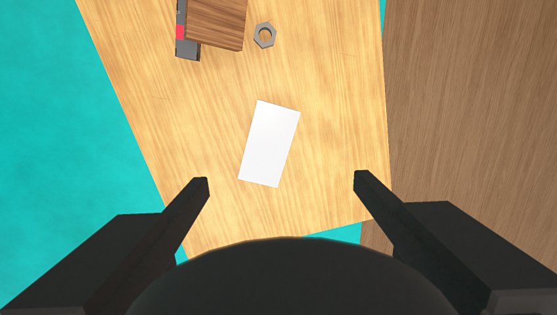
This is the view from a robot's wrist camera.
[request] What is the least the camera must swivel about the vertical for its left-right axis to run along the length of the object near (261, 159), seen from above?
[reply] 74°
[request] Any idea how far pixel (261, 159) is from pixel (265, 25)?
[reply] 20.6 cm
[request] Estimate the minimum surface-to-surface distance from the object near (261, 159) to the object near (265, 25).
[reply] 7.7 cm
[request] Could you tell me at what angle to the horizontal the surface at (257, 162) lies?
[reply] 0°
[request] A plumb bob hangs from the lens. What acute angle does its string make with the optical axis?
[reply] 18°
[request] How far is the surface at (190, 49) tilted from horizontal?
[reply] 0°
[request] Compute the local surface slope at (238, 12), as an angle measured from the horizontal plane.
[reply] 22°
